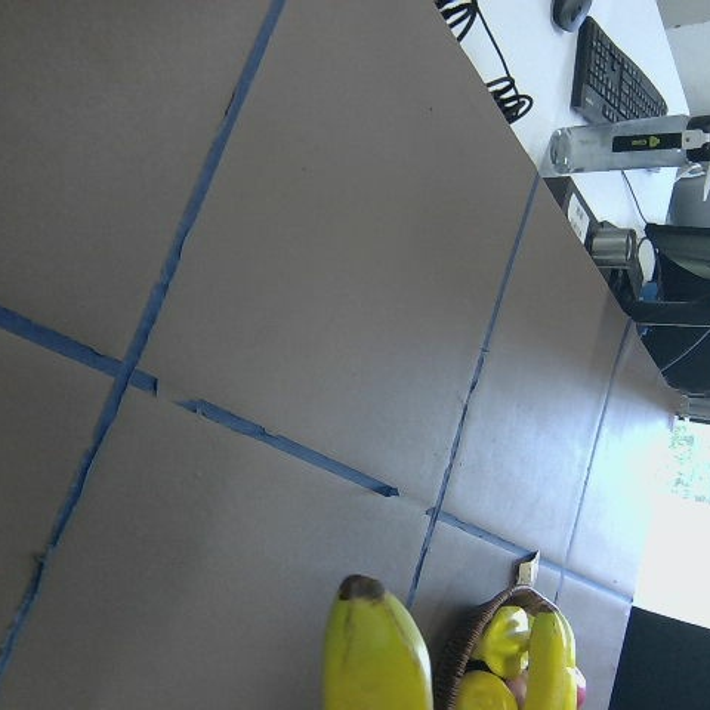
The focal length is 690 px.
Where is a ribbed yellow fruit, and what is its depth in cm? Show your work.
Position in the image: (376, 664)
Edge pixels: (324, 642), (423, 642)
Size in the image = 423 - 324 = 99 px
Physical size ≈ 3.2 cm
Distance from the camera = focal length * physical size / size in the image = 690 * 3.2 / 99 = 22.3 cm
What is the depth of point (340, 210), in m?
0.526
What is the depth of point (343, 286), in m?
0.538
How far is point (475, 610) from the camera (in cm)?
75.2
